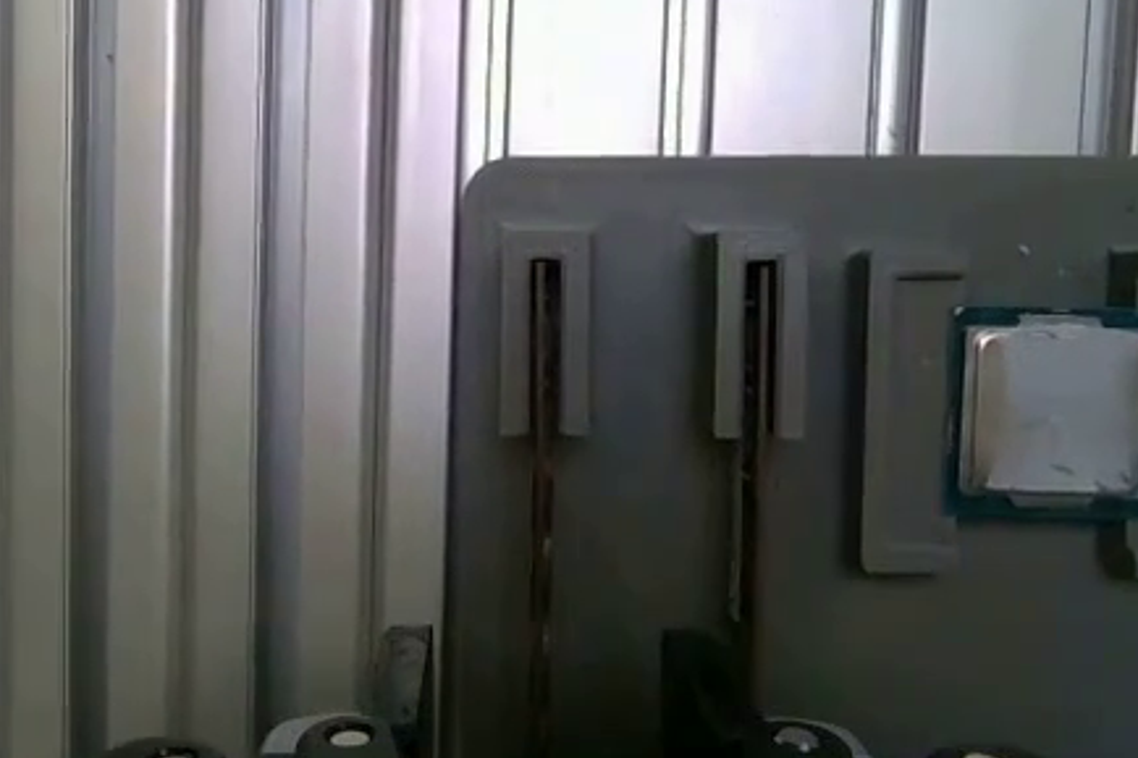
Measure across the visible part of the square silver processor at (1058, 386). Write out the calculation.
Real size ≈ 3.3 cm
Endpoints: (1052, 503), (1062, 315)
Size in pixels = √((1062 − 1052)² + (503 − 315)²) = 188 px
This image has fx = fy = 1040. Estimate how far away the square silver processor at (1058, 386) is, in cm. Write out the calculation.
Distance from the camera = focal length × real size / size in pixels = 1040 × 3.3 / 188 = 18.3 cm
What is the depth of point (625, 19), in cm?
19.8
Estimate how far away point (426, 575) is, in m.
0.21
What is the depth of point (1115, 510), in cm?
18.1
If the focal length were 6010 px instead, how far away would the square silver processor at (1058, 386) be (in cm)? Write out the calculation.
Distance from the camera = focal length × real size / size in pixels = 6010 × 3.3 / 188 = 105.5 cm
